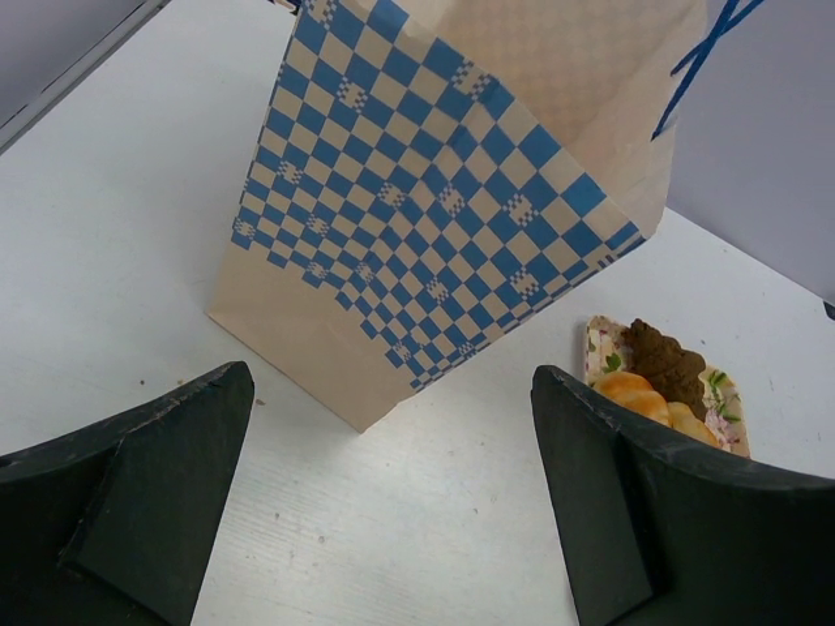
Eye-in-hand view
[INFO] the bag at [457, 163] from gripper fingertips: 10cm
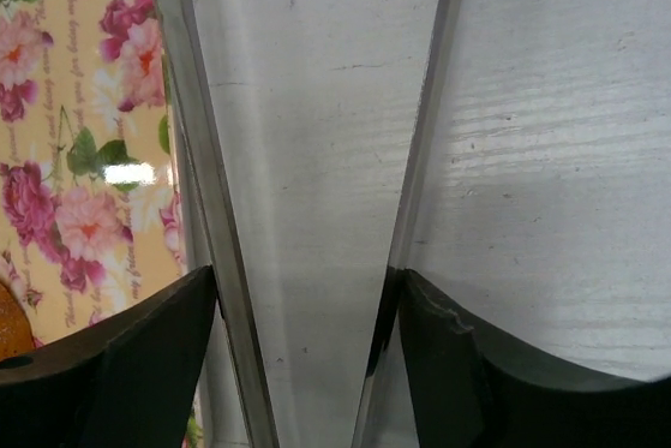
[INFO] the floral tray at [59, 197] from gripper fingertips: 12cm
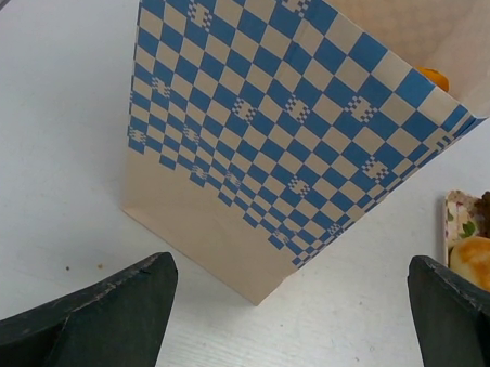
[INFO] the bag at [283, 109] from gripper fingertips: 9cm
